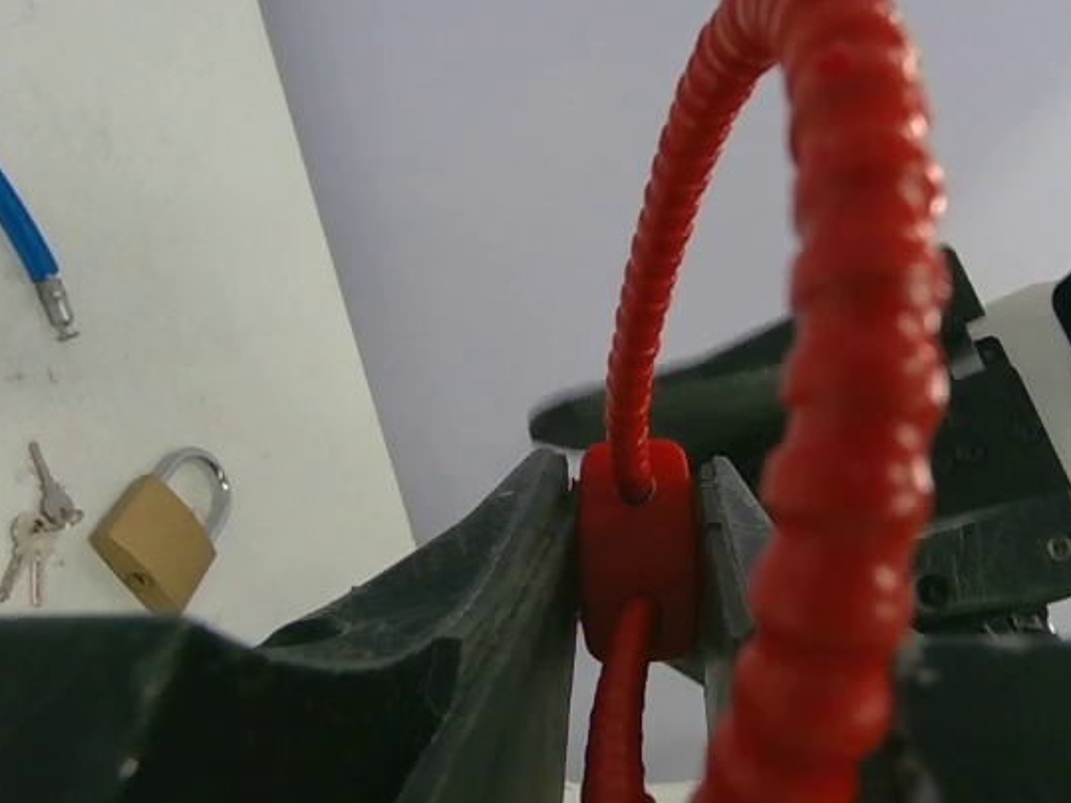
> Is the brass padlock near (x=152, y=537) too big across to fit between gripper fingers set to 120mm? Format: JSON
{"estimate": false}
> Move the key near (x=58, y=507), not the camera: which way, horizontally, gets it centred in the image? Format: JSON
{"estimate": "right"}
> Which side of the image should the brass padlock near (x=152, y=537) move toward to become horizontally centred? Format: JSON
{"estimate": "right"}
